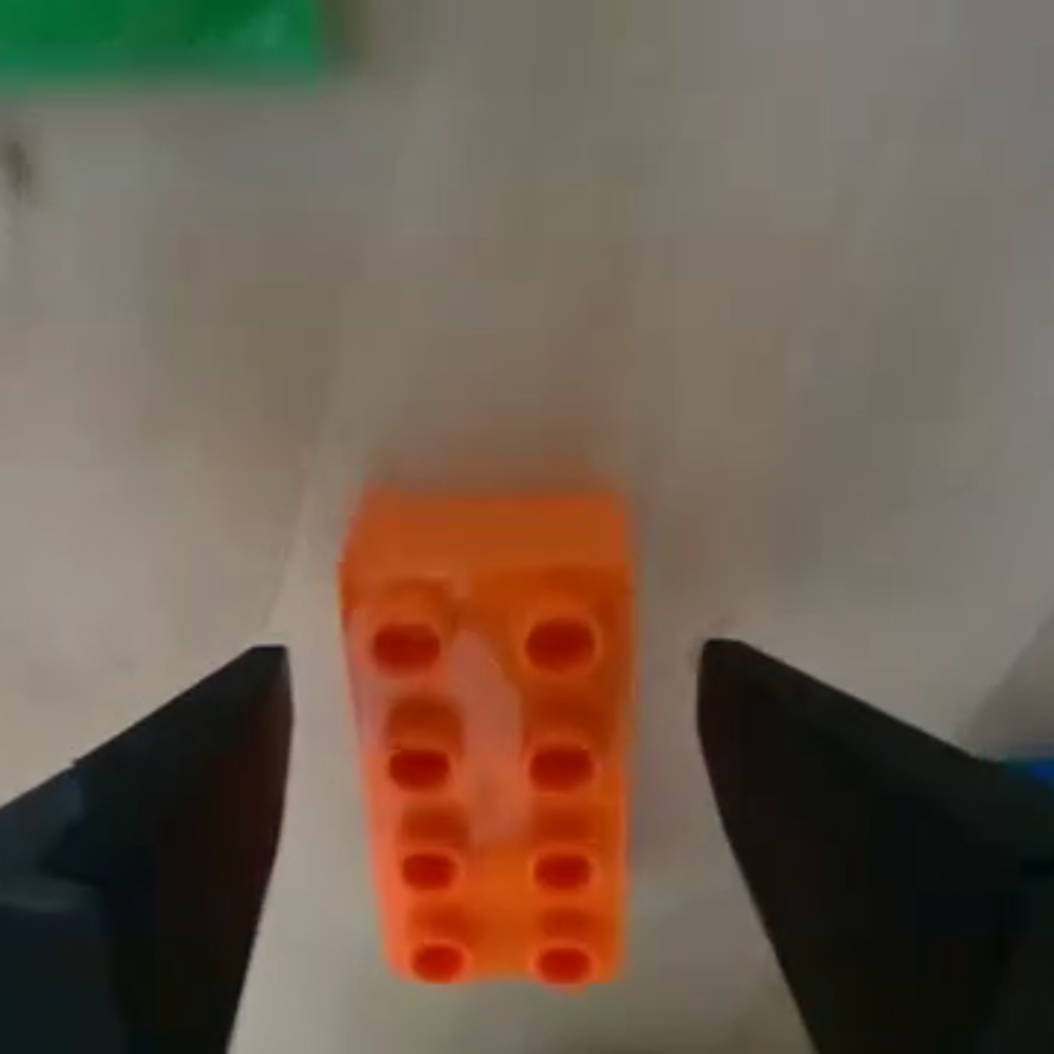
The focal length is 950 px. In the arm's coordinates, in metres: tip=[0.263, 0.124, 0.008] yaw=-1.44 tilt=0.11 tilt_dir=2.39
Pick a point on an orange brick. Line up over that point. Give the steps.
Orange brick: pixel (487, 768)
Where the gripper would land: (497, 702)
Error right in the picture ≈ -0.001 m
Error up in the picture ≈ -0.007 m
Picture right, in the arm's axes = (cos(yaw), sin(yaw)) = (cos(-1.44), sin(-1.44)) = (0.130, -0.991)
Picture up, in the arm's axes = (-sin(yaw), cos(yaw)) = (0.991, 0.130)
Move = error right * picture right + error up * picture up = -0.001 * (0.130, -0.991) + (-0.007) * (0.991, 0.130) = (-0.007, 0.000) m
Target = tip + move = (0.263, 0.124) + (-0.007, 0.000) = (0.256, 0.124) m
Length of the move = sqrt((-0.007)^2 + 0.000^2) = 0.007 m
Lined up before moving (within 0.02 m)? 0.007 < 0.02, so yes
